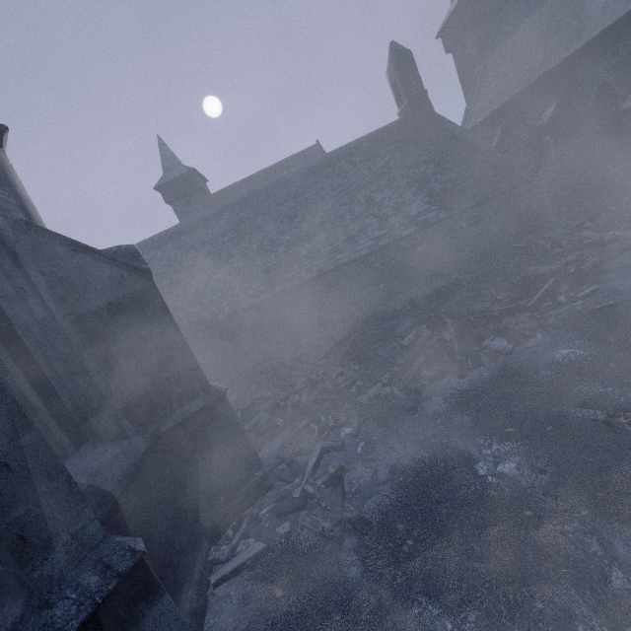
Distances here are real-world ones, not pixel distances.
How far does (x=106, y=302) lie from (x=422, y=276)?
43.8ft

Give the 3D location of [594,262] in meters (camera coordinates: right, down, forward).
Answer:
(8.36, -1.58, 9.47)

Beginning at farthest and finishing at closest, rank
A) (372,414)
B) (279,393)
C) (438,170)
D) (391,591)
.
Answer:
(438,170)
(279,393)
(372,414)
(391,591)

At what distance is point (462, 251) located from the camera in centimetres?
1516

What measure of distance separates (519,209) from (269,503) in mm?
15980

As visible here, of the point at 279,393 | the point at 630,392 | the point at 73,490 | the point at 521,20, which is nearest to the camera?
the point at 73,490

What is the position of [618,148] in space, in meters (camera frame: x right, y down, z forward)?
(13.93, -7.68, 14.49)

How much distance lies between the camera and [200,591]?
4652 millimetres

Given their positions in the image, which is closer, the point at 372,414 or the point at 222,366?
the point at 372,414

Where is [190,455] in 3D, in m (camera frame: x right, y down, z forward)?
(-2.22, 2.48, 5.62)

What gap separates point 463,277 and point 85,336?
13.4 meters

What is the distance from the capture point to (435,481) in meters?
4.47

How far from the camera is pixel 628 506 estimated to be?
341 centimetres

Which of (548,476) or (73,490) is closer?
(73,490)

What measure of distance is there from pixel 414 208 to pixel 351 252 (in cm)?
389

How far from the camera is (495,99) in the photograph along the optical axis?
66.7ft

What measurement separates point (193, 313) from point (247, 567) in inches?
498

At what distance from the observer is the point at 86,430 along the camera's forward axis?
4.59m

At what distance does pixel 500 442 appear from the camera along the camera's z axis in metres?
4.93

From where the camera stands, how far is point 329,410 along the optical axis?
26.0ft

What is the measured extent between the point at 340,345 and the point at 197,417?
6486 mm

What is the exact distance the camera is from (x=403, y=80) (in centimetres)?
1880

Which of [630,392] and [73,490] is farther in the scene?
[630,392]
